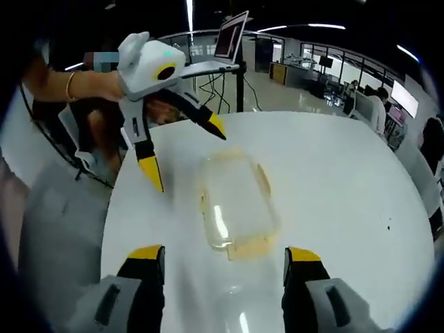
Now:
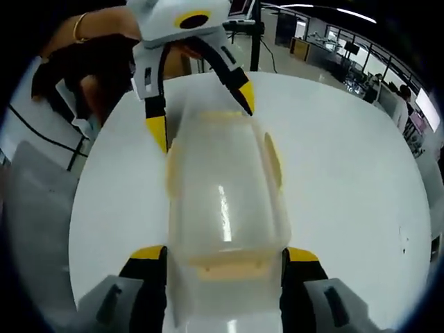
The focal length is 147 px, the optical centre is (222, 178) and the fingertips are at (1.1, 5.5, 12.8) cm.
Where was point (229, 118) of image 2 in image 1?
[228, 156]
